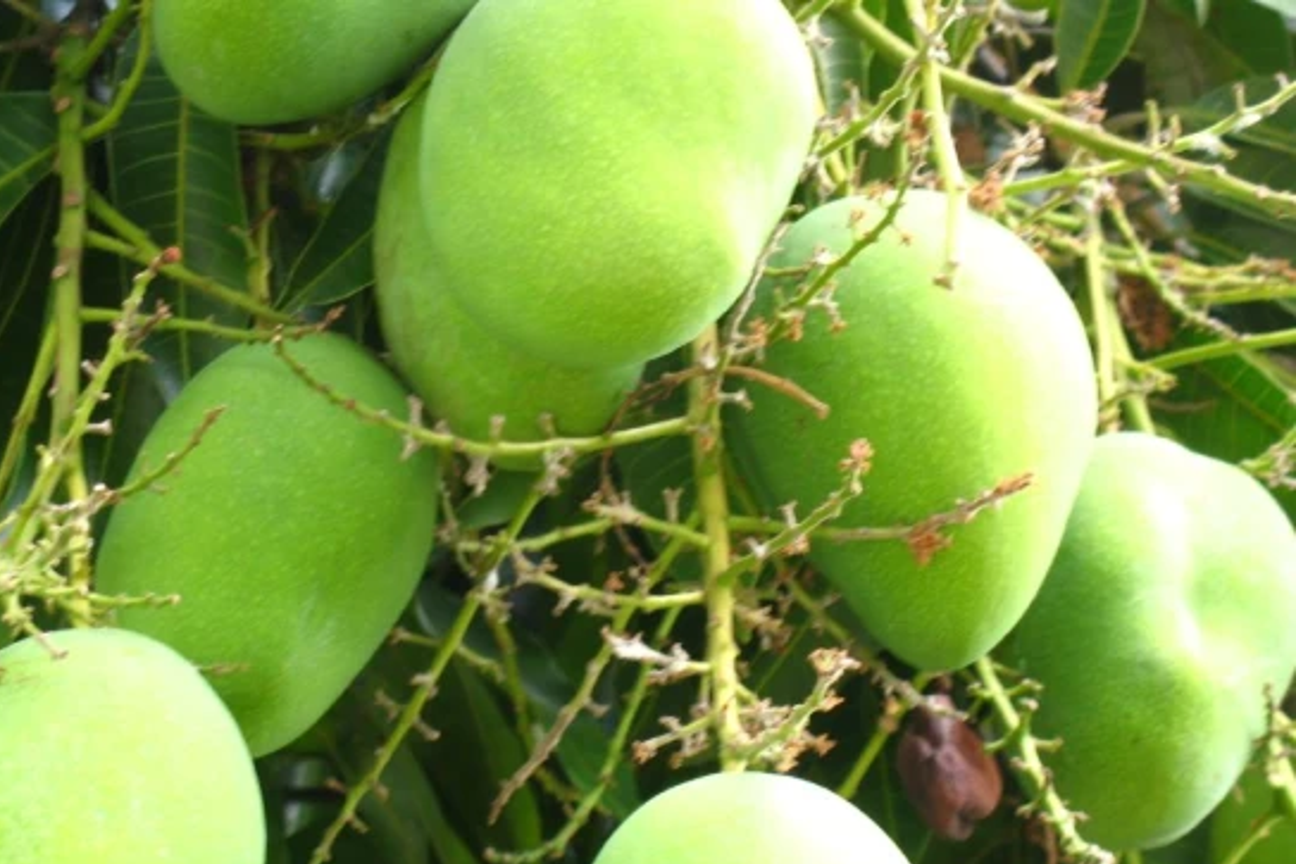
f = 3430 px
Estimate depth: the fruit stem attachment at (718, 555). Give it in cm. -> 75.3 cm
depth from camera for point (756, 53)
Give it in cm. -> 71.4 cm
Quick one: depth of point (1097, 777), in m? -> 0.798 m
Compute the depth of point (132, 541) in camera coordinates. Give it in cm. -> 76.3 cm
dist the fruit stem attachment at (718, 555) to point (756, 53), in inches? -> 4.4 in
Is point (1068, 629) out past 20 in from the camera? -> Yes
